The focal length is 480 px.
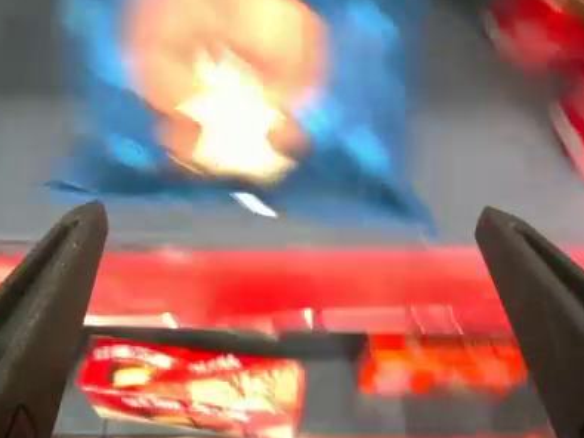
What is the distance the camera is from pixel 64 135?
29.5cm

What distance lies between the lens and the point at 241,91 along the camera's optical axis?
0.730 feet

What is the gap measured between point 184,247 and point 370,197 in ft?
0.344

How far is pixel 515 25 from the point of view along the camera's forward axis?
0.361 meters

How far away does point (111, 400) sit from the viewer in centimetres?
52.4

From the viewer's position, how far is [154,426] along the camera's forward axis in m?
0.584

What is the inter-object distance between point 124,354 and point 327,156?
39.1 cm

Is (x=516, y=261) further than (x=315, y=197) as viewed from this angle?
No

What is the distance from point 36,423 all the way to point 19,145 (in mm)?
258

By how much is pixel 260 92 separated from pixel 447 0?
286mm

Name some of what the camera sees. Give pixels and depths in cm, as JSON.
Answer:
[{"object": "blue bag", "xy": [232, 88], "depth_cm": 22.2}]

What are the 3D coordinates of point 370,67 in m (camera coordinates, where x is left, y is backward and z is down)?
(-0.036, -0.230, -0.071)

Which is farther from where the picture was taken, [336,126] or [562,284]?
[336,126]

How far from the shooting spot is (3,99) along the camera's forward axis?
1.018ft

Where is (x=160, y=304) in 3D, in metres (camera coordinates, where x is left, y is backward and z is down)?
(0.075, -0.268, 0.048)

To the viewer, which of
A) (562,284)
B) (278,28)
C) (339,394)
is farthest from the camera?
(339,394)

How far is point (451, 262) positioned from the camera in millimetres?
273

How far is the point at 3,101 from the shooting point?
1.015ft
